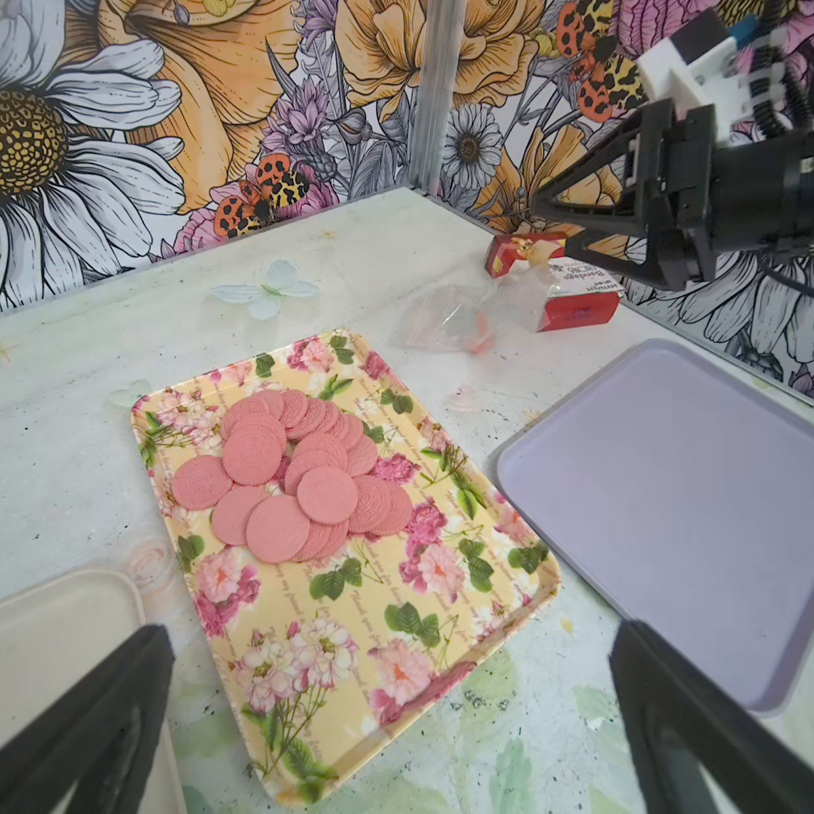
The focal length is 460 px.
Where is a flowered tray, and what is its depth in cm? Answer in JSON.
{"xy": [345, 640], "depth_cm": 28.0}
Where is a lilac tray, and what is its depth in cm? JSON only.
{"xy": [693, 498], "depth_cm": 38.1}
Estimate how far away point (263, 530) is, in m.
0.31
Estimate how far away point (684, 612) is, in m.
0.31
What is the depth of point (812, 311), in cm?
52.1
